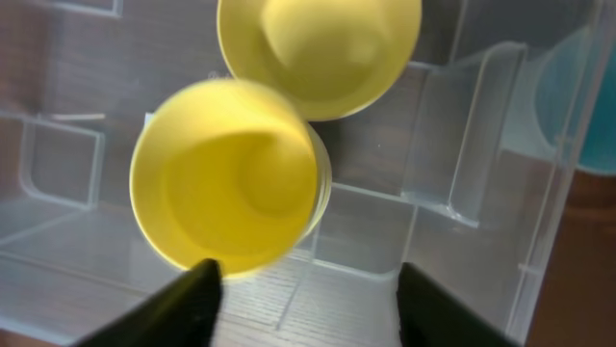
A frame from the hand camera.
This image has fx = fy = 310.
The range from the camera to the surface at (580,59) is 8.9 in.
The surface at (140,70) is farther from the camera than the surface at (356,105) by 3.0 in.
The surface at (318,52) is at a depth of 8.5 in.
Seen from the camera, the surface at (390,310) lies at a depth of 10.2 in.
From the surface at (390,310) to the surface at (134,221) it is 9.4 in.
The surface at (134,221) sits 11.0 in from the camera.
